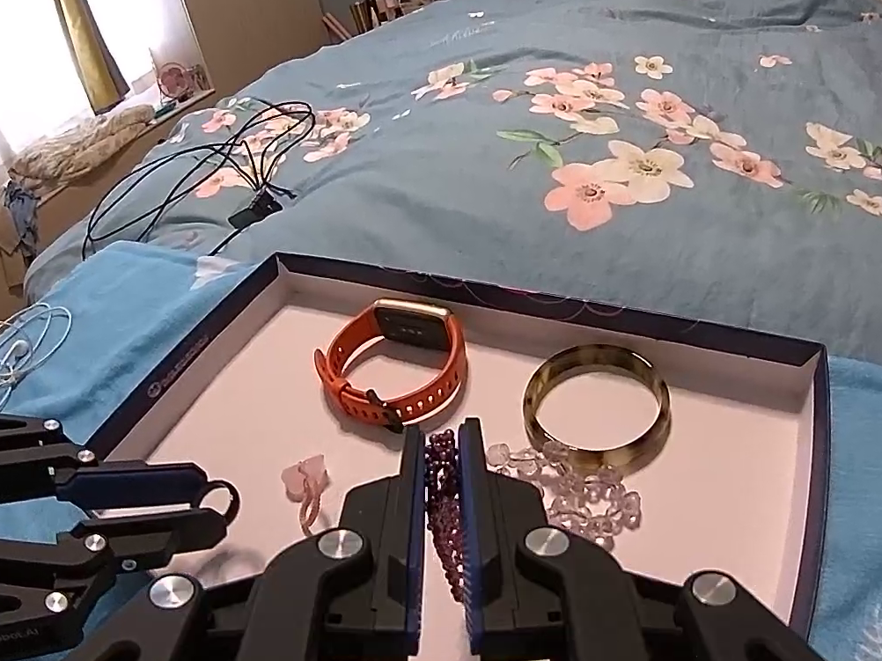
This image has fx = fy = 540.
In this image, is the orange watch narrower than 10 centimeters? (yes/no)

Yes

